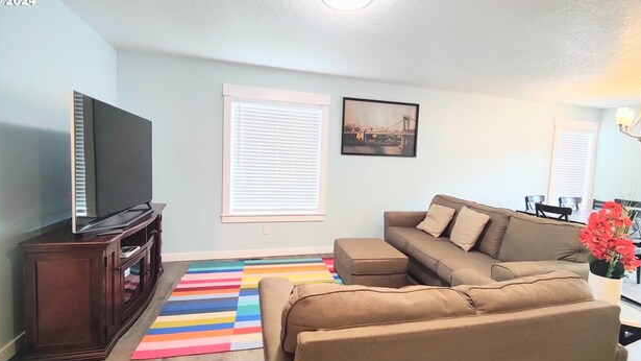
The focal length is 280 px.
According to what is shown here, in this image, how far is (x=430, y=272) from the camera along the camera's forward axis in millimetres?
2594

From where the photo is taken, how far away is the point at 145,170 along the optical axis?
8.52 feet

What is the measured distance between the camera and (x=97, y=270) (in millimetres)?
1754

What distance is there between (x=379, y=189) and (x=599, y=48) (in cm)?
261

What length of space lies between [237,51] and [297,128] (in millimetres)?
1150

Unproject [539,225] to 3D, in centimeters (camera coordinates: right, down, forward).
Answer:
(182, 38, 234)

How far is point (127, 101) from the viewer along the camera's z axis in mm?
3171

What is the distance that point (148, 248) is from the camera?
2477 millimetres

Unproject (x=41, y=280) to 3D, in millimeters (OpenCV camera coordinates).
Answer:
(-1662, 591, 1693)

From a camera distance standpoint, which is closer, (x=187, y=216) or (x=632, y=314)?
(x=632, y=314)

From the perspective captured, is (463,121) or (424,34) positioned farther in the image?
(463,121)

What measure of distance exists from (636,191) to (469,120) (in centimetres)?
295

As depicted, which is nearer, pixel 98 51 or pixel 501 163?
pixel 98 51

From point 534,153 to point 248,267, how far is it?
4798 millimetres

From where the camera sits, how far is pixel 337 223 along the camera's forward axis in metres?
3.93

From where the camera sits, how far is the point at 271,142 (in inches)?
143

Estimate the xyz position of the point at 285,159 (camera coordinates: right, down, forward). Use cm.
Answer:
(-46, -28, 369)

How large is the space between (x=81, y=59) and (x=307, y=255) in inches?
121

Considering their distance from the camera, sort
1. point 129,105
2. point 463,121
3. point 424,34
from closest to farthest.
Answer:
point 424,34
point 129,105
point 463,121

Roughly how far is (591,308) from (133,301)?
281cm

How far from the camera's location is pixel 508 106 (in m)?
4.49

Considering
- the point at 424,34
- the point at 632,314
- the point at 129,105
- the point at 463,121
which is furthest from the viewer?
the point at 463,121

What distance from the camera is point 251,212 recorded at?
3631mm
